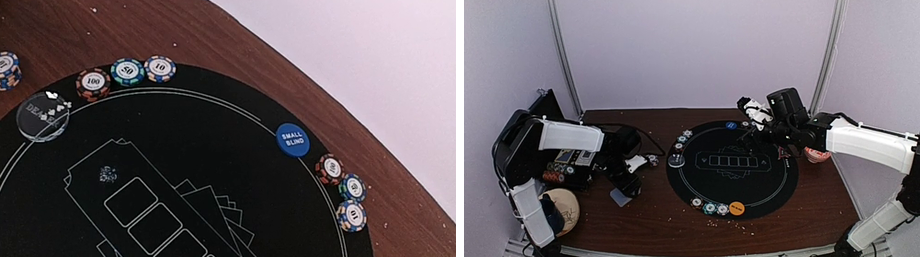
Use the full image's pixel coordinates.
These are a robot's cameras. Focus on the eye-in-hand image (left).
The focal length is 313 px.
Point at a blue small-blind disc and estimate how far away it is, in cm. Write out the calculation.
Pixel: (292, 139)
Edge pixels: (279, 126), (307, 154)
Size in pixels = √((307 − 279)² + (154 − 126)²) = 40 px
Actual size ≈ 5.1 cm
Distance from the camera = focal length × actual size ÷ size in pixels = 313 × 5.1 ÷ 40 = 39.9 cm
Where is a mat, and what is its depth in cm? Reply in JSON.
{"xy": [25, 221], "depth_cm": 25.5}
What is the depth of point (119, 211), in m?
0.289
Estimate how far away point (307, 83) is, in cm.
46.2
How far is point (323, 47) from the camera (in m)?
0.432
